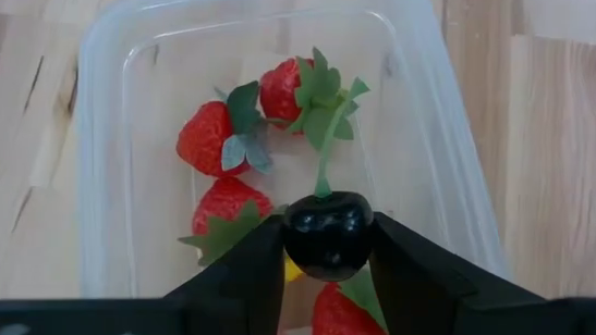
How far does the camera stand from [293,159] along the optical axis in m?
0.16

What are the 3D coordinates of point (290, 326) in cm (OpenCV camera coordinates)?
(-0.3, 6.6, 14.4)

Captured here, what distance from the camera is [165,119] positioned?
0.17 metres

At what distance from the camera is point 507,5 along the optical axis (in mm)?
183

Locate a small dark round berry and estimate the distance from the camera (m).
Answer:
[328, 233], 0.089 m

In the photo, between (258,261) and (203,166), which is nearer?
(258,261)

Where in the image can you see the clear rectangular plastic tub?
(109,132)

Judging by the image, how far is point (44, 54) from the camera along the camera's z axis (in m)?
0.18

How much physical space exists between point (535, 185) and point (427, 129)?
0.05m

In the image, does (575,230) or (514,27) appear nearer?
(575,230)

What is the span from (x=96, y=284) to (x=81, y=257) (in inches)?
0.56

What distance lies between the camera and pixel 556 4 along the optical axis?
18.3 cm

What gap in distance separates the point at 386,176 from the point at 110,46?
12.2cm

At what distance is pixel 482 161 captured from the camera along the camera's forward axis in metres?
0.17

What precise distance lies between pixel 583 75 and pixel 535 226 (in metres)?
0.08

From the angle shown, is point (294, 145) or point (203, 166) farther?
point (294, 145)

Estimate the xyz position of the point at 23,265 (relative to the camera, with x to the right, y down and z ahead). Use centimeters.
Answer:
(-12.2, 4.4, 15.2)

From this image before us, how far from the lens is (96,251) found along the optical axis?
15.4 centimetres

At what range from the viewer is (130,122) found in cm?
16.8
